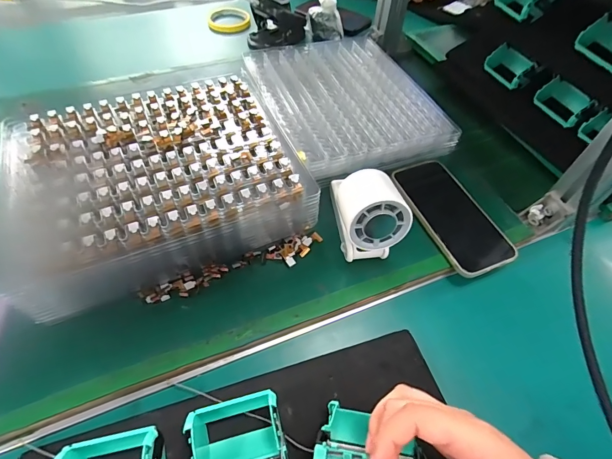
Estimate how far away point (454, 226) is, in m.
0.414
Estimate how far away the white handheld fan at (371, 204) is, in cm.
36.2
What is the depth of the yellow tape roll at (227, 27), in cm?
73.6
